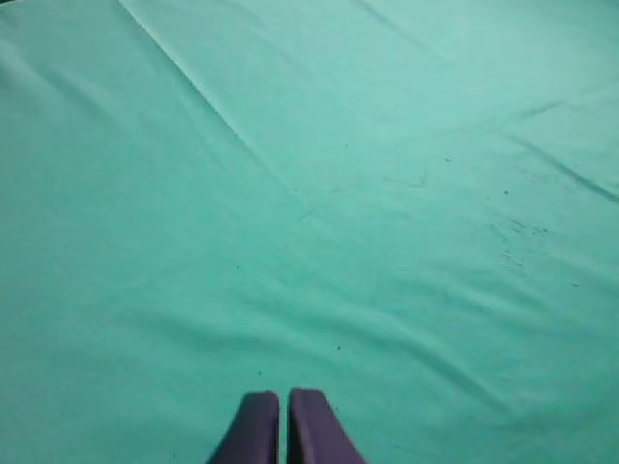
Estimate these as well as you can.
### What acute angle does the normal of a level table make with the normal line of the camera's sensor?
around 43 degrees

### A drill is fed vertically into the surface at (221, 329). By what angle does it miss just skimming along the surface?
around 90 degrees

